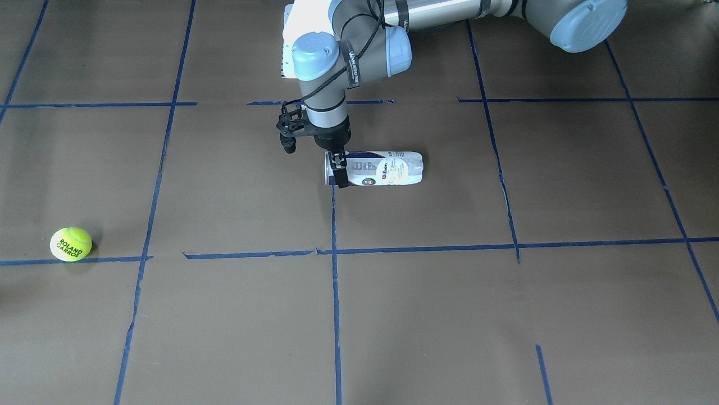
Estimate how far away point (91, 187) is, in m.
0.87
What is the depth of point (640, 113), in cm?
102.2
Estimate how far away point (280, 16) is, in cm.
111.1
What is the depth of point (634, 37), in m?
1.14
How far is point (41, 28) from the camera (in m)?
1.05
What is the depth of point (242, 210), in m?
0.86
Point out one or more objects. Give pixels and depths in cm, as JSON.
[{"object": "Roland Garros tennis ball", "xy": [72, 244], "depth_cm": 75.9}]
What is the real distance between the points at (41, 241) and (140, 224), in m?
0.20
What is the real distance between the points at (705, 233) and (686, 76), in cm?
48.2
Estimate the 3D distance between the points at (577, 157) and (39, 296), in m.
1.23
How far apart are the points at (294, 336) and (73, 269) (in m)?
0.47
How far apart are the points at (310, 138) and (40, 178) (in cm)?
61.1
